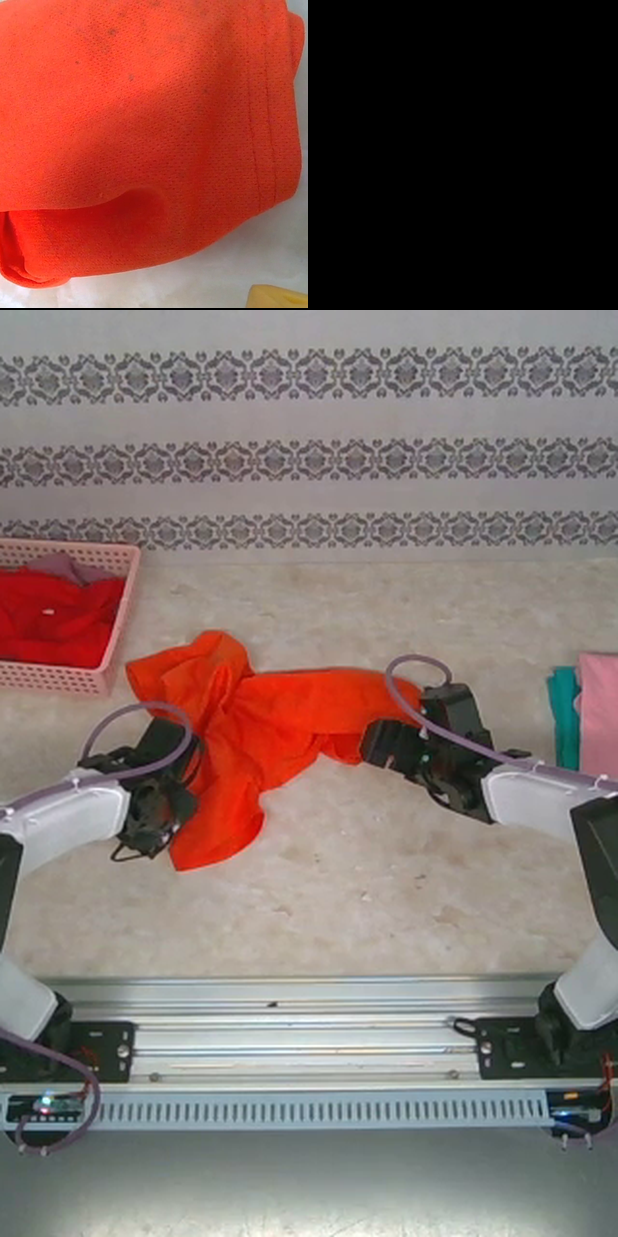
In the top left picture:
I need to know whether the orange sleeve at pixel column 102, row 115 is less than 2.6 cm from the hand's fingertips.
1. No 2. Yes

1

